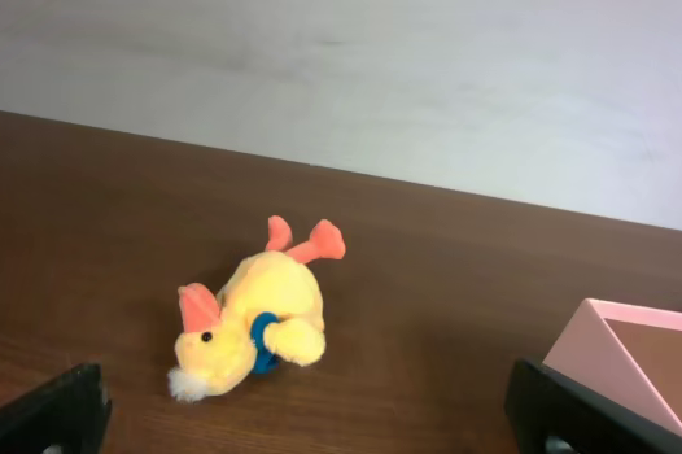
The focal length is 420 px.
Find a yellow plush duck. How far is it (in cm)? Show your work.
Position in the image: (256, 324)
Edges: (180, 301), (322, 319)
Apparent size = sqrt((322 - 180)^2 + (319 - 301)^2) = 143 px
Physical size: about 9.5 cm
Distance = focal length * physical size / apparent size = 420 * 9.5 / 143 = 27.9 cm
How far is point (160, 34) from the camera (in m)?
0.561
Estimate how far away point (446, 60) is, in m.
0.538
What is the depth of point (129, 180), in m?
0.498
